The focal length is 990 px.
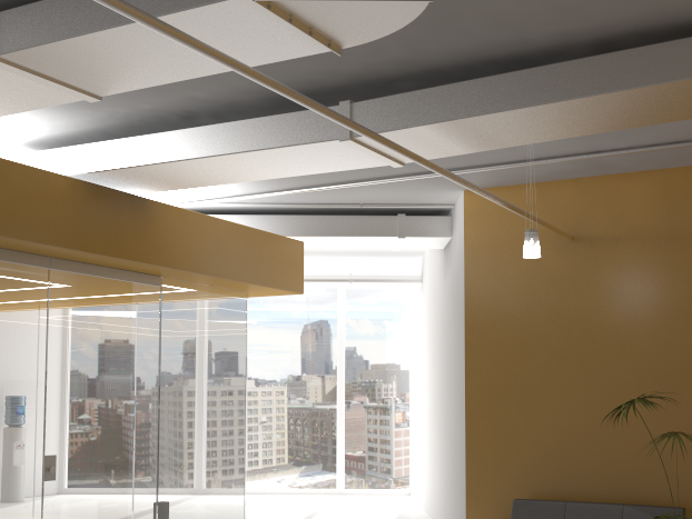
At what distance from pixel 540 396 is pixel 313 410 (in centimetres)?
900

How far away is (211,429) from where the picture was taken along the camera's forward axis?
11883mm

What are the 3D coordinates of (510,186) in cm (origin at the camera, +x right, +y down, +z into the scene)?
(200, -89, 1211)

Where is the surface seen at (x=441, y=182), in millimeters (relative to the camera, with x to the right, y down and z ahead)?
(1144, -918, 11972)

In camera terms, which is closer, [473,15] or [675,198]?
[473,15]

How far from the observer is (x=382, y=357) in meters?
20.1

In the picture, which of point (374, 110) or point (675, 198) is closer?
point (374, 110)

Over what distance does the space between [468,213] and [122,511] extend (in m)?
5.45

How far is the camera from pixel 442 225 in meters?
13.5

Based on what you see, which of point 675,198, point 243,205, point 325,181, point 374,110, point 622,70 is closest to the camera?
point 622,70

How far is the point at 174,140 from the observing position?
908 centimetres

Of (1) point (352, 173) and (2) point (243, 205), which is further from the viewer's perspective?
(2) point (243, 205)

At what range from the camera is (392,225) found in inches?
532

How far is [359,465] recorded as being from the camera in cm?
1980

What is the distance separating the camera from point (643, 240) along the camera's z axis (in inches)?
442

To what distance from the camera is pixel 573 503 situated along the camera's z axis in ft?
35.6

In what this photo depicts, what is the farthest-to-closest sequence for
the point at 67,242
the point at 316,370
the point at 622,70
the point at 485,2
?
the point at 316,370, the point at 67,242, the point at 622,70, the point at 485,2

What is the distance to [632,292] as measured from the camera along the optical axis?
11221 mm

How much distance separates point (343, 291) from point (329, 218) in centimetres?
689

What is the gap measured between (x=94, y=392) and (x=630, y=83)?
20.2 ft

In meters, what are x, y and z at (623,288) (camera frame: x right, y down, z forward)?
(3.16, 0.33, 11.28)

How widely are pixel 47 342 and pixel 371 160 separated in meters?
3.69

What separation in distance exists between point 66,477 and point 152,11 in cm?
554
